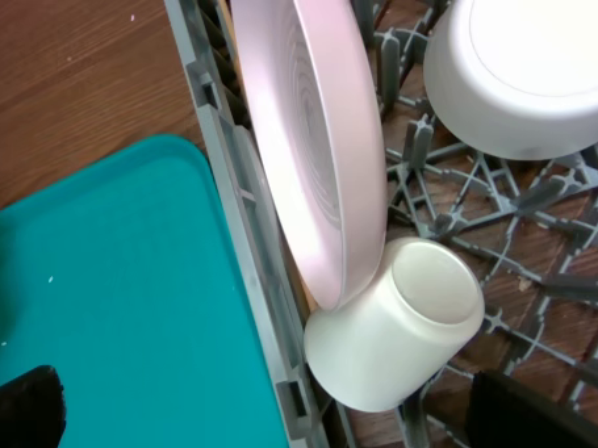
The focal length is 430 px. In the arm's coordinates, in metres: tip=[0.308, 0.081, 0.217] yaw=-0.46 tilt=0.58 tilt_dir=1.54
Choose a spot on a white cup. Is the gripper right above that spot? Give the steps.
White cup: at (380, 342)
Spot straight below the gripper: (330, 326)
Offset right in the picture ≈ 0.025 m
Offset up in the picture ≈ -0.005 m
Picture right, in the arm's axes = (cos(yaw), sin(yaw)) = (cos(-0.46), sin(-0.46)) = (0.896, -0.444)
Picture up, in the arm's axes = (-sin(yaw), cos(yaw)) = (0.444, 0.896)
Move = offset right · picture right + offset up · picture up = 0.025 · (0.896, -0.444) + (-0.005) · (0.444, 0.896) = (0.020, -0.016) m
Goal = tip + move = (0.308, 0.081) + (0.020, -0.016) = (0.328, 0.065) m
Length of the move = √(0.020² + (-0.016)²) = 0.026 m
Lined up (within 0.02 m)? 0.026 ≥ 0.02, so no
